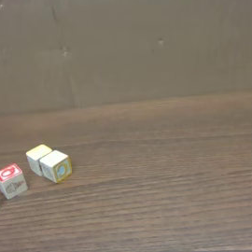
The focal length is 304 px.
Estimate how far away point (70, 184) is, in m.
0.416
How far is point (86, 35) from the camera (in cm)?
58.9
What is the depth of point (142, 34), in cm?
58.0
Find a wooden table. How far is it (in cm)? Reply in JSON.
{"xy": [225, 160], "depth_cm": 41.6}
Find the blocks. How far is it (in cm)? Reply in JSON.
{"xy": [9, 181], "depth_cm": 39.6}
